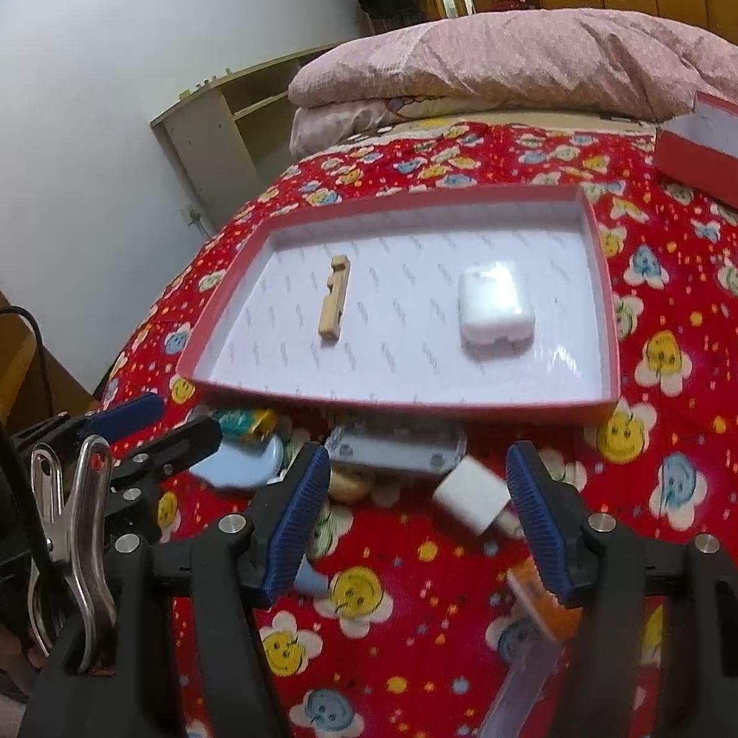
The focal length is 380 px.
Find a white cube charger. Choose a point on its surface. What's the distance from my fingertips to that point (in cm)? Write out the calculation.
Where the fingertips would meet: at (423, 456), depth ≈ 12.9 cm
White cube charger: at (472, 492), depth ≈ 15.7 cm
Ahead = object depth − fingertip depth = 15.7 − 12.9 = 2.8 cm
Right of the fingertips ≈ 2.2 cm
Down from the fingertips ≈ 2.5 cm
Total distance = √(ahead² + right² + down²) = √(2.8² + 2.2² + 2.5²) = 4.4 cm
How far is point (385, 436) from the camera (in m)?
0.19
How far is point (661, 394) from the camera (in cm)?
17.6
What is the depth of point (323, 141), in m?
0.74
